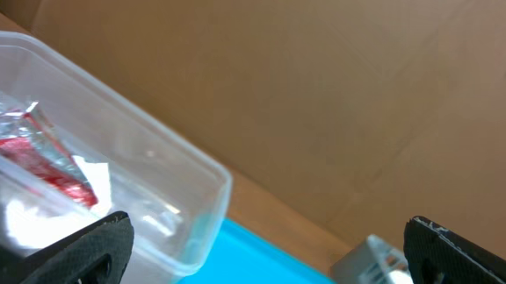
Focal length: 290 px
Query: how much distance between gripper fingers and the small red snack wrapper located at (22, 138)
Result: Approximately 22.9 cm.
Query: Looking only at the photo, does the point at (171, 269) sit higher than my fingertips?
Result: No.
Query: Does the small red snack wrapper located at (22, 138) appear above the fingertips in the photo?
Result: Yes.
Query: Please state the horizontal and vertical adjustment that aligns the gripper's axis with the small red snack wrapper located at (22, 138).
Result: Left by 19.2 cm, then down by 3.2 cm.
